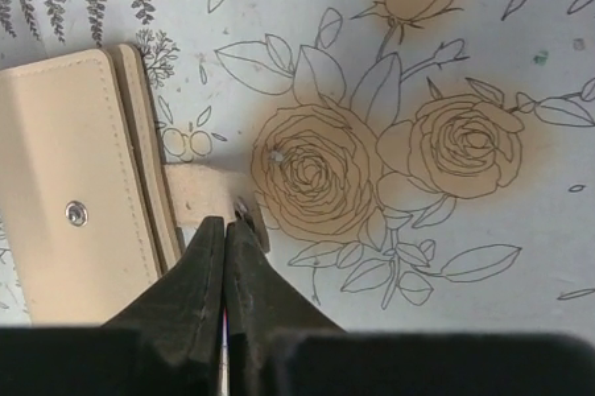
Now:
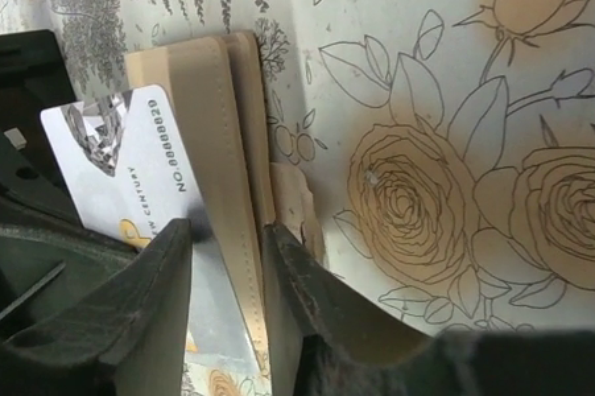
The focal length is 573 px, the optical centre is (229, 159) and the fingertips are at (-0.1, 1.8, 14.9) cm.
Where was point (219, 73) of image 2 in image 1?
[106, 84]
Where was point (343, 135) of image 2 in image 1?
[244, 124]
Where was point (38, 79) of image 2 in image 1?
out of view
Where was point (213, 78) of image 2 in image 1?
[99, 90]
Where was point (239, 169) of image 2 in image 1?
[134, 175]
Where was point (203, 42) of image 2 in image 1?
[82, 57]
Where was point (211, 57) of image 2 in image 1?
[96, 70]
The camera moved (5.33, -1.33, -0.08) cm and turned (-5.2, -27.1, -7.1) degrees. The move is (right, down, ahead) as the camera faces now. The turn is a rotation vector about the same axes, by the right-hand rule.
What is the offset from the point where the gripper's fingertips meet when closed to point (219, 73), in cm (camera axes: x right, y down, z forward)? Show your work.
Match in image 1: (106, 84)
Lens distortion: small
With the camera's turn undone = (106, 84) rotated by (5.2, 27.1, 7.1) degrees = (396, 30)
Parallax in x = 396 - 219 = 177 px
Pixels from centre = 396 - 229 = 167 px
Depth = (focal length * move right - pixels from centre * move ahead) / parallax = (573 * 5.33 - 167 * (-0.08)) / 177 = (3054.09 - (-13.36)) / 177 = 3067.45 / 177 = 17.3 cm
Right of the camera = (x - centre x) * depth / focal length = (219 - 229) * 17.3 / 573 = -0.3 cm
Down from the camera = (y - centre y) * depth / focal length = (73 - 159) * 17.3 / 573 = -2.6 cm
Offset = (right, down, depth) - fingertips = (-0.3, -2.6, 17.3) - (-0.1, 1.8, 14.9) = (-0.2, -4.4, 2.4) cm
Would closing now pinch that exact spot? no
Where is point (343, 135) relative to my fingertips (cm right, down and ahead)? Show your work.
Match in image 1: (244, 124)
Lens distortion: small
With the camera's turn undone = (244, 124) rotated by (5.2, 27.1, 7.1) degrees = (552, 83)
Parallax in x = 552 - 343 = 209 px
Pixels from centre = 552 - 229 = 323 px
Depth = (focal length * move right - pixels from centre * move ahead) / parallax = (573 * 5.33 - 323 * (-0.08)) / 209 = (3054.09 - (-25.84)) / 209 = 3079.93 / 209 = 14.7 cm
Right of the camera = (x - centre x) * depth / focal length = (343 - 229) * 14.7 / 573 = 2.9 cm
Down from the camera = (y - centre y) * depth / focal length = (135 - 159) * 14.7 / 573 = -0.6 cm
Offset = (right, down, depth) - fingertips = (2.9, -0.6, 14.7) - (-0.1, 1.8, 14.9) = (3.0, -2.4, -0.2) cm
Would closing now pinch that exact spot? no
